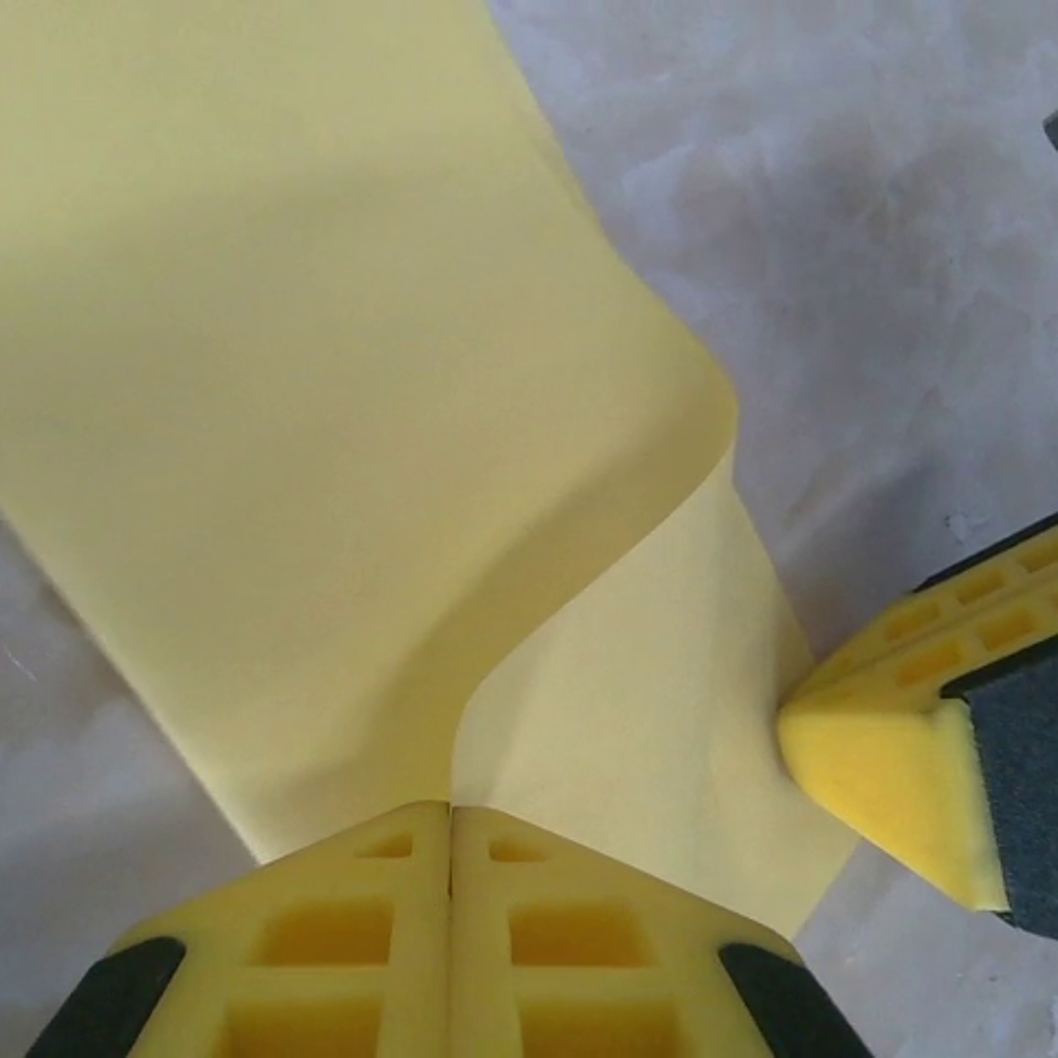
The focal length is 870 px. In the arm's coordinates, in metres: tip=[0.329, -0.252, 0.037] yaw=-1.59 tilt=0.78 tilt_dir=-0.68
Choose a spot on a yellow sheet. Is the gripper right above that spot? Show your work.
Yellow sheet: pixel (250, 292)
Spot straight below the gripper: (359, 817)
Offset right in the picture ≈ -0.018 m
Offset up in the picture ≈ 0.067 m
Picture right, in the arm's axes = (cos(yaw), sin(yaw)) = (cos(-1.59), sin(-1.59)) = (-0.019, -1.000)
Picture up, in the arm's axes = (-sin(yaw), cos(yaw)) = (1.000, -0.019)
Move = offset right · picture right + offset up · picture up = -0.018 · (-0.019, -1.000) + 0.067 · (1.000, -0.019) = (0.067, 0.017) m
Goal = tip + move = (0.329, -0.252) + (0.067, 0.017) = (0.396, -0.235) m
Length of the move = √(0.067² + 0.017²) = 0.069 m
Lined up (within 0.02 m)? 0.069 ≥ 0.02, so no
